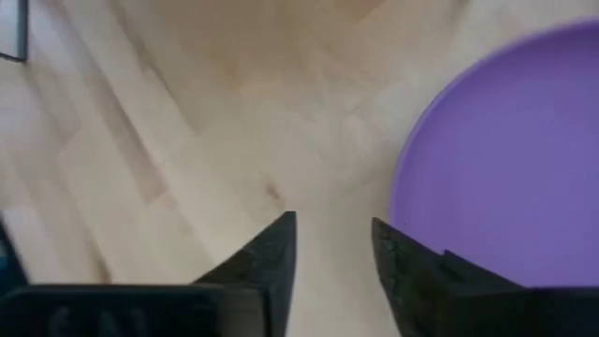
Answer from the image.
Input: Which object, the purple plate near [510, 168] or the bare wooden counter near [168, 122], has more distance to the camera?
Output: the bare wooden counter
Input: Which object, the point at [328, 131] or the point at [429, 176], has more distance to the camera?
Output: the point at [328, 131]
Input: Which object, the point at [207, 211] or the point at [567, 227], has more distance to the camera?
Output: the point at [207, 211]
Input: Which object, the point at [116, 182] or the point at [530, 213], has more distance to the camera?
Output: the point at [116, 182]
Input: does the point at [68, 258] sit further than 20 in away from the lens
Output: nope
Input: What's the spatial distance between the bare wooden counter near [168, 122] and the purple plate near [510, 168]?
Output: 9.3 in
